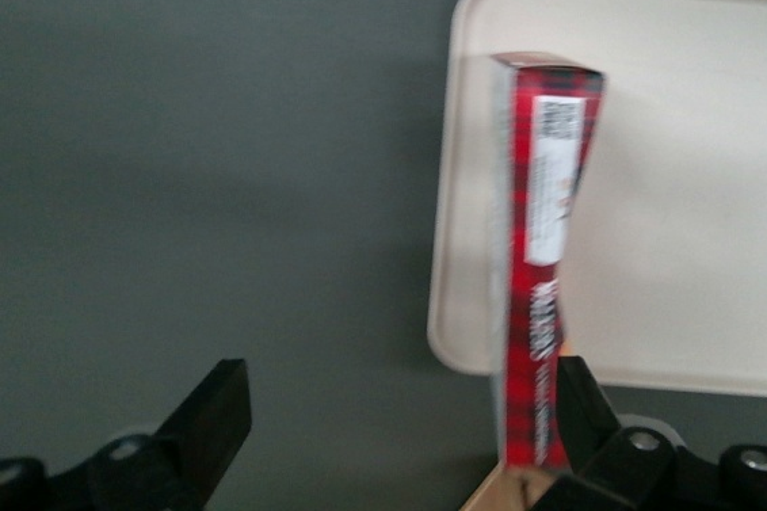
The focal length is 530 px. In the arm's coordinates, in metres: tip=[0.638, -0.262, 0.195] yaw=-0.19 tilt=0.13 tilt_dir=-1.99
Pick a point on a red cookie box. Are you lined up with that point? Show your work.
Red cookie box: at (540, 267)
Going straight down, the gripper lands at: (424, 192)
Offset right in the image ≈ 0.057 m
Offset up in the image ≈ -0.003 m
Image right, in the arm's axes = (cos(yaw), sin(yaw)) = (cos(-0.19), sin(-0.19)) = (0.982, -0.189)
Image up, in the arm's axes = (-sin(yaw), cos(yaw)) = (0.189, 0.982)
Move = offset right × image right + offset up × image up = 0.057 × (0.982, -0.189) + (-0.003) × (0.189, 0.982) = (0.055, -0.014) m
Target = tip + move = (0.638, -0.262) + (0.055, -0.014) = (0.693, -0.276) m
Distance to move = √(0.055² + (-0.014)²) = 0.057 m
Lined up (within 0.02 m)? 0.057 ≥ 0.02, so no
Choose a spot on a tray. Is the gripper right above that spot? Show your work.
Tray: at (705, 172)
Going straight down, the gripper lands at: (424, 192)
Offset right in the image ≈ 0.177 m
Offset up in the image ≈ 0.013 m
Image right, in the arm's axes = (cos(yaw), sin(yaw)) = (cos(-0.19), sin(-0.19)) = (0.982, -0.189)
Image up, in the arm's axes = (-sin(yaw), cos(yaw)) = (0.189, 0.982)
Move = offset right × image right + offset up × image up = 0.177 × (0.982, -0.189) + 0.013 × (0.189, 0.982) = (0.176, -0.021) m
Target = tip + move = (0.638, -0.262) + (0.176, -0.021) = (0.814, -0.283) m
Distance to move = √(0.176² + (-0.021)²) = 0.177 m
Lined up (within 0.02 m)? 0.177 ≥ 0.02, so no
